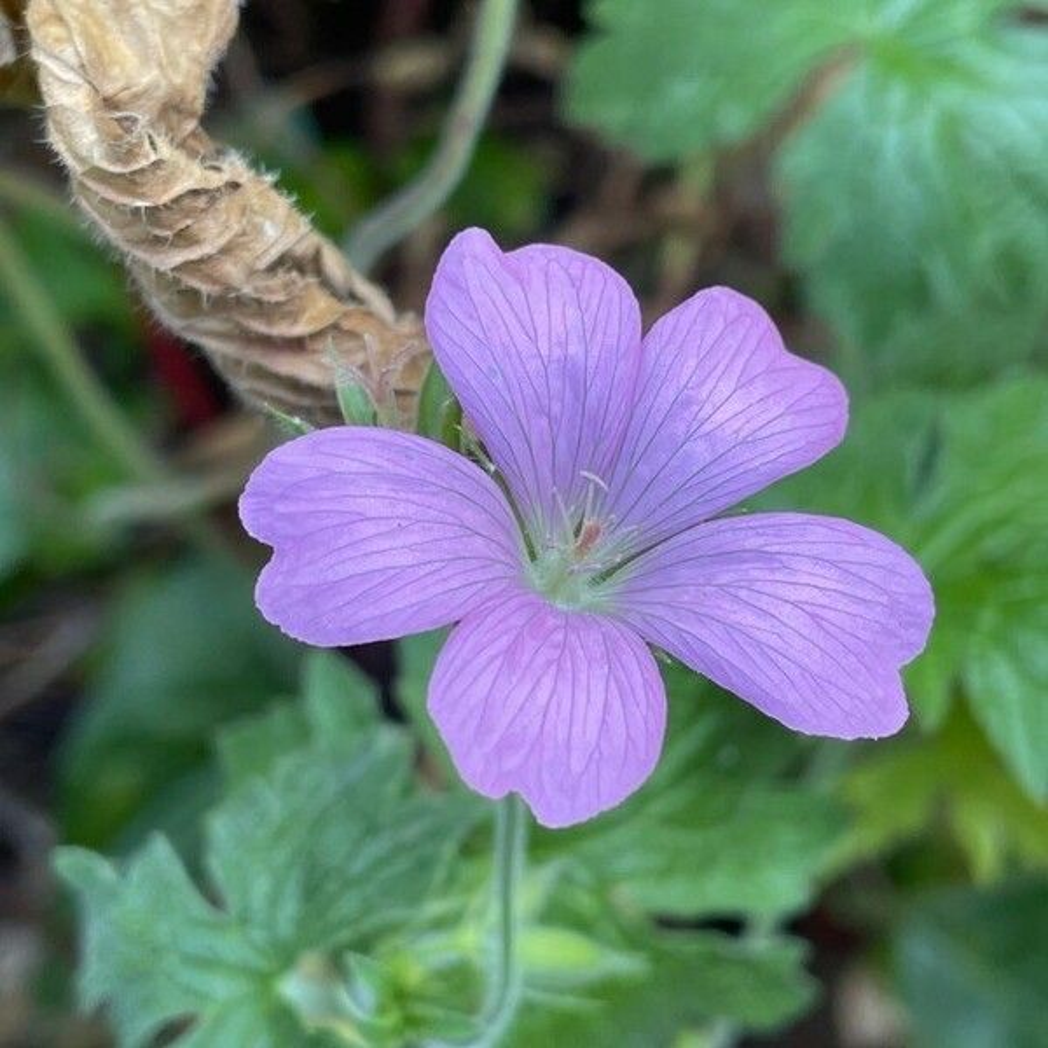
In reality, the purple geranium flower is 3.5cm wide.
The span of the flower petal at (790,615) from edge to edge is 1.0cm.
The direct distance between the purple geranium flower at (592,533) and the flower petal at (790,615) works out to 1.4cm.
